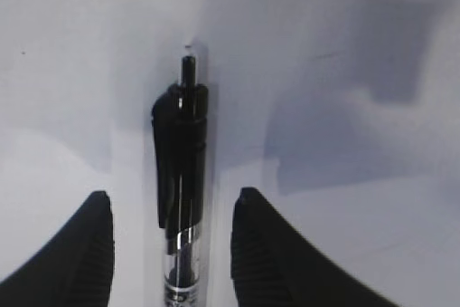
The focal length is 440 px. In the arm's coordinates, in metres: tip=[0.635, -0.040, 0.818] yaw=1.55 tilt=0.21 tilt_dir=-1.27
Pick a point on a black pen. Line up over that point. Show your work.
Black pen: at (182, 208)
Going straight down, the gripper lands at: (175, 182)
Error right in the image ≈ 0.002 m
Error up in the image ≈ -0.009 m
Image right, in the arm's axes = (cos(yaw), sin(yaw)) = (cos(1.55), sin(1.55)) = (0.021, 1.000)
Image up, in the arm's axes = (-sin(yaw), cos(yaw)) = (-1.000, 0.021)
Move = error right × image right + error up × image up = 0.002 × (0.021, 1.000) + (-0.009) × (-1.000, 0.021) = (0.009, 0.002) m
New position = tip + move = (0.635, -0.040) + (0.009, 0.002) = (0.644, -0.038) m
Length of the move = √(0.009² + 0.002²) = 0.009 m
Lined up already (within 0.02 m)? 0.009 < 0.02, so yes
